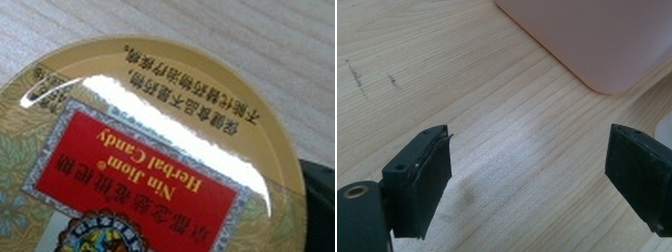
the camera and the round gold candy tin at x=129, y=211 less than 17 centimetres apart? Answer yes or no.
yes

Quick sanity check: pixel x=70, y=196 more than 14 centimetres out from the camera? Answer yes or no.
no

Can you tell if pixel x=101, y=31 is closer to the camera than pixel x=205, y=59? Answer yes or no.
no

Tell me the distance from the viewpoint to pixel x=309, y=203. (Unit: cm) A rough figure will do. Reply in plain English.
Looks like 8 centimetres.

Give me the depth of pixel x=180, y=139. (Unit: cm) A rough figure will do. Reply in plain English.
It's roughly 7 centimetres from the lens.

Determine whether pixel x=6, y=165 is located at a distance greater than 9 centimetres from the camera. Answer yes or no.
no

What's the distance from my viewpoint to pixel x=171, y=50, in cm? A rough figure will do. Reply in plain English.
Close to 7 centimetres.

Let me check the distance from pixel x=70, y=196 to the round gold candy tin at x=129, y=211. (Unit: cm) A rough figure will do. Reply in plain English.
About 1 centimetre.

